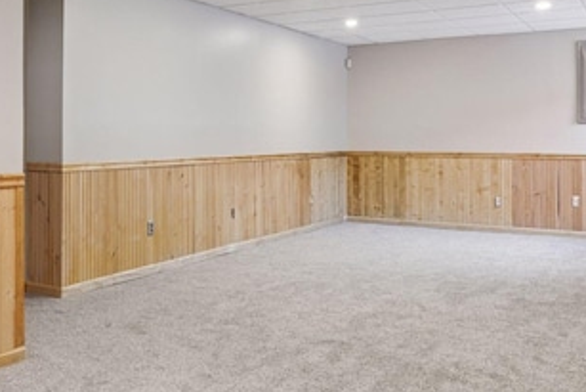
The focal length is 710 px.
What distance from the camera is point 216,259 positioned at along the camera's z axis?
6.74 meters

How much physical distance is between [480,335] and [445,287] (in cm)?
132

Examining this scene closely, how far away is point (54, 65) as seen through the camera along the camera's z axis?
16.5ft

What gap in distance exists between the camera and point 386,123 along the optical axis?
985 cm

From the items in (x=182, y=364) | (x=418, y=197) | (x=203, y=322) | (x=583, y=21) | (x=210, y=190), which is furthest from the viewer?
(x=418, y=197)

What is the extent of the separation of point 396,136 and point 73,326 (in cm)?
635

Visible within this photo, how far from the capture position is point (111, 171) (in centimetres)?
552

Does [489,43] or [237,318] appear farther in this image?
[489,43]

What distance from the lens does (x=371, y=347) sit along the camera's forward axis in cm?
411

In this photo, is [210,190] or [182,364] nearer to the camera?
[182,364]

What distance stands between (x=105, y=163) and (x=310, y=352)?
7.96 ft

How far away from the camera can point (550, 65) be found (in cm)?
892

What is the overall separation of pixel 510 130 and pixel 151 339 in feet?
21.0

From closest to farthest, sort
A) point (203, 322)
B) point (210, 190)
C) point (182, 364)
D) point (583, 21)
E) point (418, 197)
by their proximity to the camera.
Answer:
point (182, 364) → point (203, 322) → point (210, 190) → point (583, 21) → point (418, 197)

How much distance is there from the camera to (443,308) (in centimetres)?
506

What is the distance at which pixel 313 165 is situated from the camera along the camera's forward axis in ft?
29.7

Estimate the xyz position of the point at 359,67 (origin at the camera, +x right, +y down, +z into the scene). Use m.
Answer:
(0.89, -1.77, 9.93)

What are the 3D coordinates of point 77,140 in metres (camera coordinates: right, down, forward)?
(-1.63, -0.42, 5.19)

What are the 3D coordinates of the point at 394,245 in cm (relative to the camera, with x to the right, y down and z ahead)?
(104, 51, 781)

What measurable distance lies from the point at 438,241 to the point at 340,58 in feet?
9.86

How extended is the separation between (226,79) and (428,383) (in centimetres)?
424

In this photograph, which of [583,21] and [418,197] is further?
[418,197]

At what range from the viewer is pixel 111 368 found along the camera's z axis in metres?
3.57
